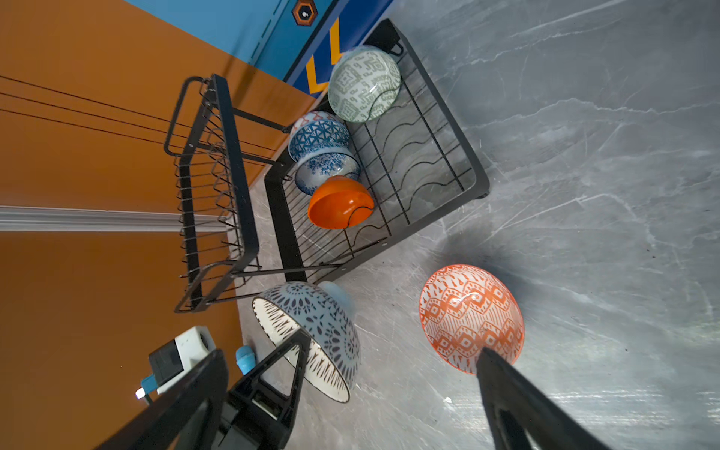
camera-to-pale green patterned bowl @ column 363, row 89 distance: 17.1 inches
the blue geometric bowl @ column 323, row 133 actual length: 4.3 inches
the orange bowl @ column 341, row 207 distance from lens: 17.5 inches
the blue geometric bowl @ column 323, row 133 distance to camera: 17.0 inches
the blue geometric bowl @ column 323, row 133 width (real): 2.0 inches
